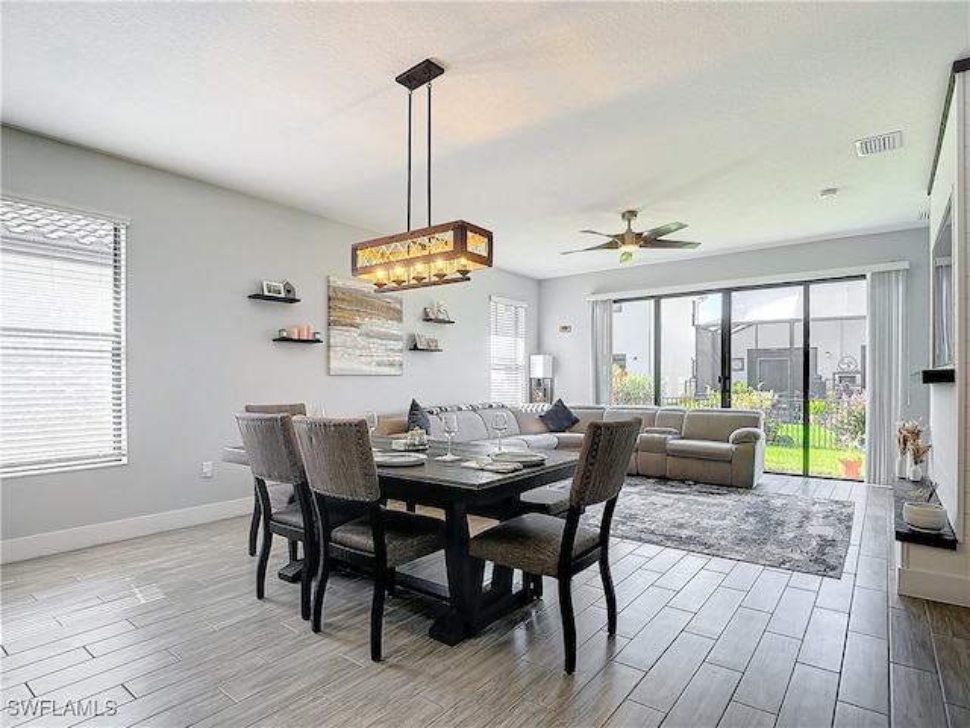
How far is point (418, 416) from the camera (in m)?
5.646
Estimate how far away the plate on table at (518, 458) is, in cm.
268.8
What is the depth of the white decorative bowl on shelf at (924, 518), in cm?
283.8
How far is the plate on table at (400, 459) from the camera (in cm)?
270.5
